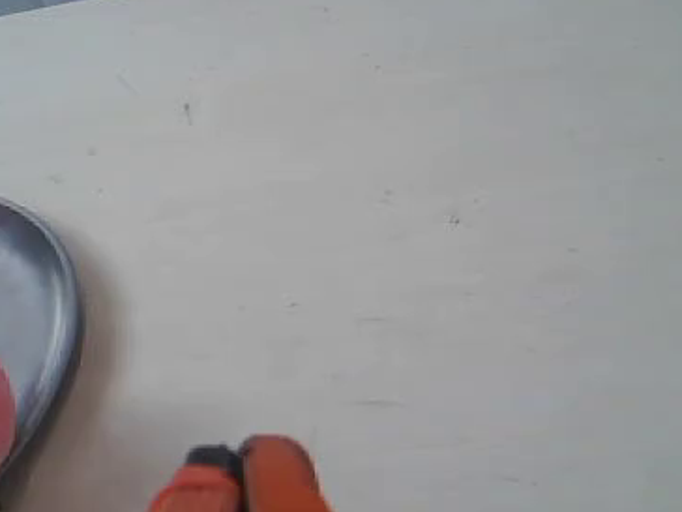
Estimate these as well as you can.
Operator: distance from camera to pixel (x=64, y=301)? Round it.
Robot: I'd estimate 15 inches.
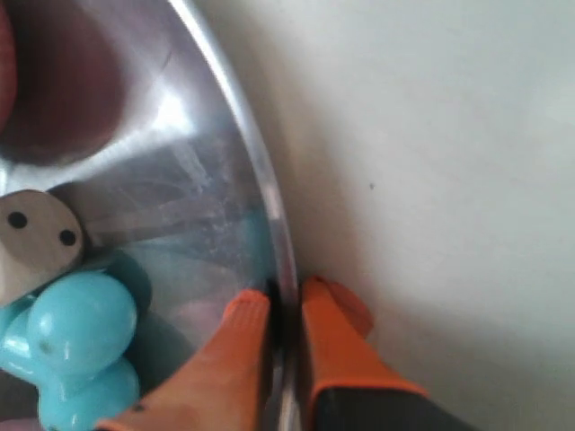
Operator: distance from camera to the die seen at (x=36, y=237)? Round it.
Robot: I'd estimate 5 inches.
